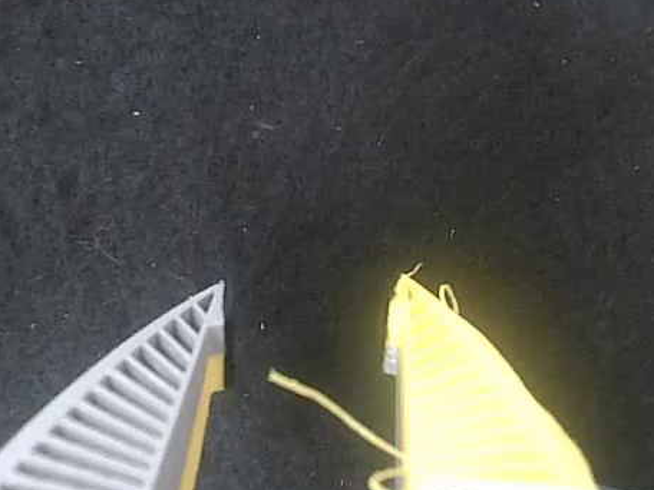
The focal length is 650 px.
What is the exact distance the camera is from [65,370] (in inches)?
5.84

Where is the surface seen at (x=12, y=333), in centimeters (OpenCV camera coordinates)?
(-7.1, 2.0, 14.7)

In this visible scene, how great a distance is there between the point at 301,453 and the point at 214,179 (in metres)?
0.067

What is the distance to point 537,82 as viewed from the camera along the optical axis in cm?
16.2

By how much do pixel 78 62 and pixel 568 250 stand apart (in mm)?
126

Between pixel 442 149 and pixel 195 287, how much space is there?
68mm

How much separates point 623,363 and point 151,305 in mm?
114

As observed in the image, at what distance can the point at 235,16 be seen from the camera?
154mm

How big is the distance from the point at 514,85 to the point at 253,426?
0.104m

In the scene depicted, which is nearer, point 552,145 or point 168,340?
point 168,340

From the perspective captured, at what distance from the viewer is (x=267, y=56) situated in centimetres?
15.5

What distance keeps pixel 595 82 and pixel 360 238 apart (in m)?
0.071

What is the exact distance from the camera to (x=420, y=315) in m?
0.122

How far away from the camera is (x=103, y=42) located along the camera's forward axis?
15.1cm

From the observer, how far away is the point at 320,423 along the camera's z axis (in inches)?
6.11

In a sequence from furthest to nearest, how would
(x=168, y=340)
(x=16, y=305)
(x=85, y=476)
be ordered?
(x=16, y=305)
(x=168, y=340)
(x=85, y=476)

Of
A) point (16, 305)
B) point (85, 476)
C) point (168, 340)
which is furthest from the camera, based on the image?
point (16, 305)

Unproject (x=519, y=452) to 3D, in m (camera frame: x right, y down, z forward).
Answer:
(0.025, 0.027, 0.089)

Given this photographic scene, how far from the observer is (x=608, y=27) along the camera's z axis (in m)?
0.164

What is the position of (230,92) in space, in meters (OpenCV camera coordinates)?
(-0.023, -0.037, 0.154)

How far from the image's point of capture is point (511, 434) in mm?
92

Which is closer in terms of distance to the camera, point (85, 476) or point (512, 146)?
point (85, 476)
